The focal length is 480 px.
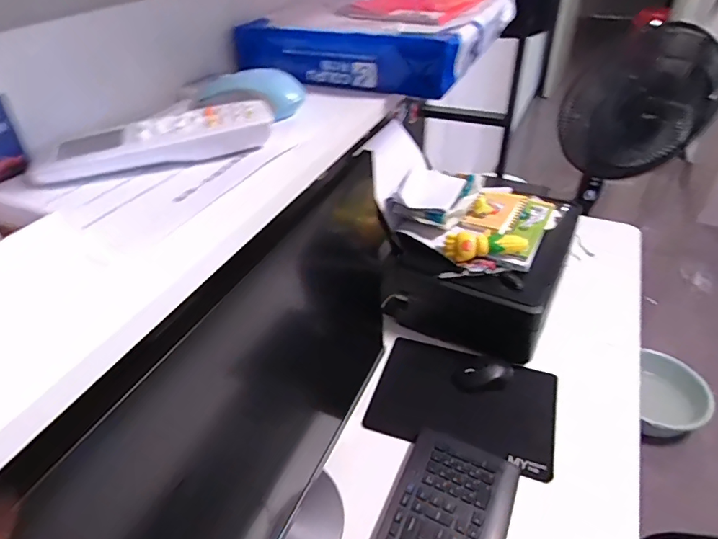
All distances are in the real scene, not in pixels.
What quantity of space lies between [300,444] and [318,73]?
0.566 metres

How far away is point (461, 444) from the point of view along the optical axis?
2.366ft

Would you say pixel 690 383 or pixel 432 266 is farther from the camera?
pixel 690 383

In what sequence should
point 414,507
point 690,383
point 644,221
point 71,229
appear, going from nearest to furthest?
point 71,229 < point 414,507 < point 690,383 < point 644,221

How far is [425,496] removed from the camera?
0.660 m

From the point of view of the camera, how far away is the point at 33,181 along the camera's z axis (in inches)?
12.26

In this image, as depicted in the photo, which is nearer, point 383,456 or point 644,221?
point 383,456

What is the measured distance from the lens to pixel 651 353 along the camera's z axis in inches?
66.90

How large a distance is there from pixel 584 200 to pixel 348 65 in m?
1.556

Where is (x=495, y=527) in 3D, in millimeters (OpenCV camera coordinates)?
(179, 338, 634)

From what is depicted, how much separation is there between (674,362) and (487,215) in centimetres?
124.9

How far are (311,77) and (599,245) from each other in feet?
3.030

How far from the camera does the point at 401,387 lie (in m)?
0.793

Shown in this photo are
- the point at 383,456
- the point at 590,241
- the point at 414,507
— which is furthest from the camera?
the point at 590,241

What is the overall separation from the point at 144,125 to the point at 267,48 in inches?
7.11

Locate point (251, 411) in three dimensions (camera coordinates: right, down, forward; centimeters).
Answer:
(-17.3, 22.9, 77.9)

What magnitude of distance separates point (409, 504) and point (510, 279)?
391mm

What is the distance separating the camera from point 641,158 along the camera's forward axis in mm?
1508

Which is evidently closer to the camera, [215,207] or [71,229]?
[71,229]

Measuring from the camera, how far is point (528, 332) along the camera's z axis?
32.03 inches

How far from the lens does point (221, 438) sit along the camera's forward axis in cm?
74.8

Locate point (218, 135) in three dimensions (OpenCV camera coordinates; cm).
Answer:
(-9.6, -9.2, 33.4)

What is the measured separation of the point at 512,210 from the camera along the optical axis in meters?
0.922
